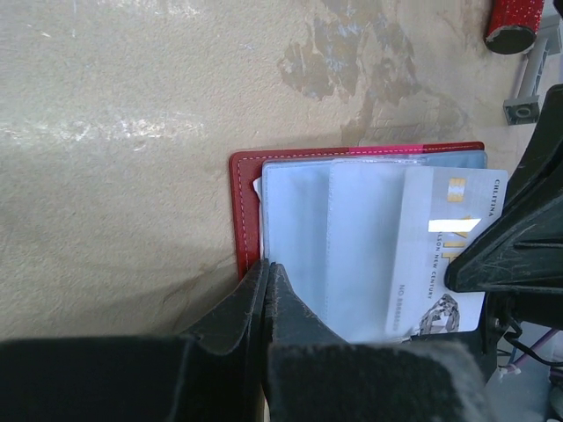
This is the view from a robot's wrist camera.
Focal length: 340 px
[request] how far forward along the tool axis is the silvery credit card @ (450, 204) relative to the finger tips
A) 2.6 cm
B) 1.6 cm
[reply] A) 2.6 cm
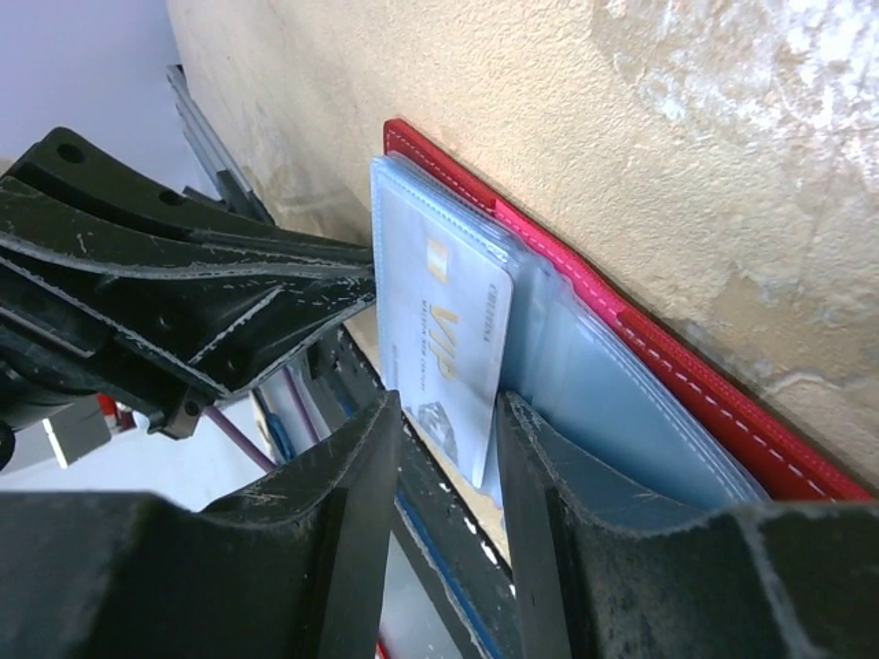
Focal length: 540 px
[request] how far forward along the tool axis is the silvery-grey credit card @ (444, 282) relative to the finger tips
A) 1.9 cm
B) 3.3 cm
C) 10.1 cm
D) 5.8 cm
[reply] A) 1.9 cm
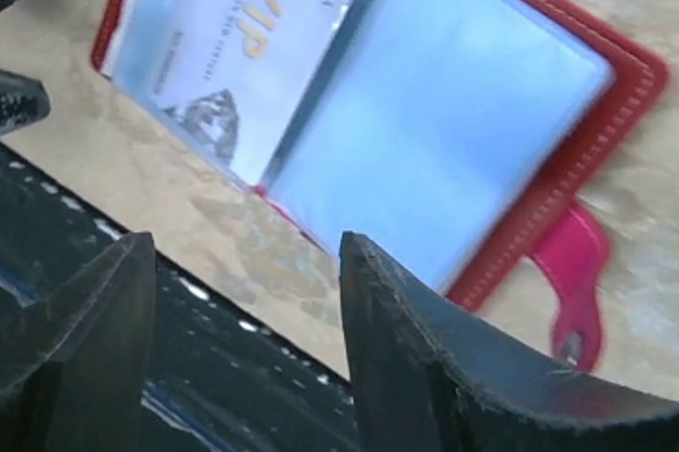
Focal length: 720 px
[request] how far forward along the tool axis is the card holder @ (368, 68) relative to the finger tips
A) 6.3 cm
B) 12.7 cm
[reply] A) 6.3 cm
